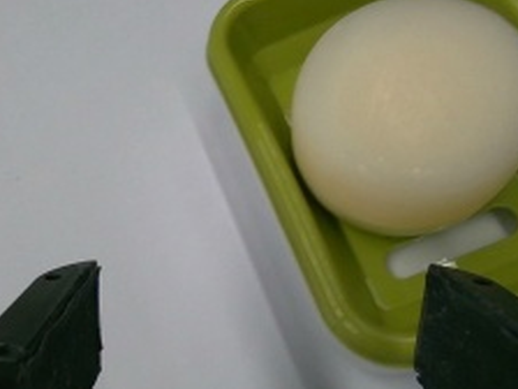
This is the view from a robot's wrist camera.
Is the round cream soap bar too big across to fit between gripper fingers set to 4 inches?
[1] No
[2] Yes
[1] No
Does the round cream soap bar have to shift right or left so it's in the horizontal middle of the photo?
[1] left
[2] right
[1] left
